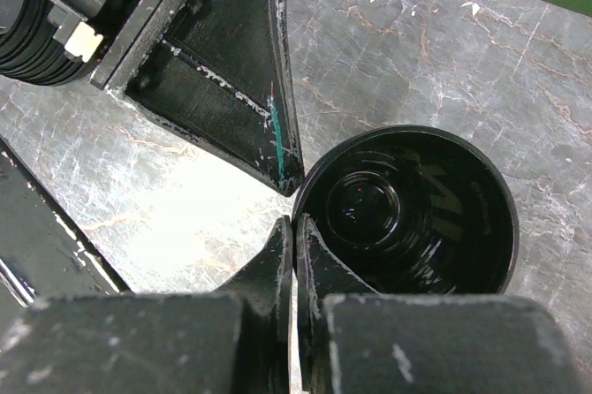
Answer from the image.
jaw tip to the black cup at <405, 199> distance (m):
0.092
